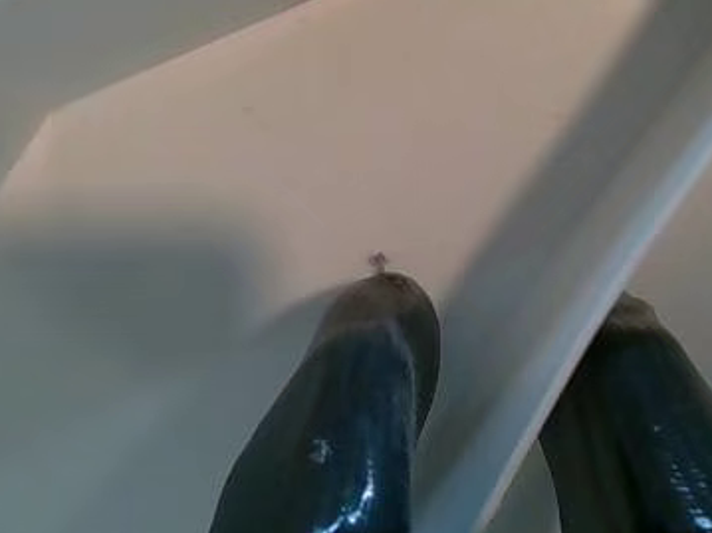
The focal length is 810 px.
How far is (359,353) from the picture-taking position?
7.6 centimetres

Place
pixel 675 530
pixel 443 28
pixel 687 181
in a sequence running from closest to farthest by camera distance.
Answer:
pixel 675 530 → pixel 687 181 → pixel 443 28

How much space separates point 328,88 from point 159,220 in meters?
0.030

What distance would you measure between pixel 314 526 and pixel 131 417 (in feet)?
0.187

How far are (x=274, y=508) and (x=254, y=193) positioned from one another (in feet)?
0.183

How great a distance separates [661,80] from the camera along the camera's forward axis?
0.348ft

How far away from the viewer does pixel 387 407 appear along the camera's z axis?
0.234 feet

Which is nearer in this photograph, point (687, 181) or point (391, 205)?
point (687, 181)

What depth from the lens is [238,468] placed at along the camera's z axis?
73mm

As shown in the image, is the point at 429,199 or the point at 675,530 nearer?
the point at 675,530

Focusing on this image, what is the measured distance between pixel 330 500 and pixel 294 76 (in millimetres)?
65

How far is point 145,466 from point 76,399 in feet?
0.044

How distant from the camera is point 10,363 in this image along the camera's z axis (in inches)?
4.52

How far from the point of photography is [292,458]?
0.225 ft

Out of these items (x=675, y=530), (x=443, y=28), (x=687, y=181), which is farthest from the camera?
(x=443, y=28)

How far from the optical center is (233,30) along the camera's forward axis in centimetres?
11.1

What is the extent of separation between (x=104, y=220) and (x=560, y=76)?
66mm

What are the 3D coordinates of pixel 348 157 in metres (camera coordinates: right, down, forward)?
(-0.001, -0.015, 0.112)

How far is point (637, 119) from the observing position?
106mm

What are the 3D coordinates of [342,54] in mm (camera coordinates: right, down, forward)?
(-2, -30, 112)

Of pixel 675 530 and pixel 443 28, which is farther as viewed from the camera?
pixel 443 28

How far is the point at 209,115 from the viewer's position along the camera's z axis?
11.3cm

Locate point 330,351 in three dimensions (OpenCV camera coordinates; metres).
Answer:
(-0.002, 0.008, 0.078)
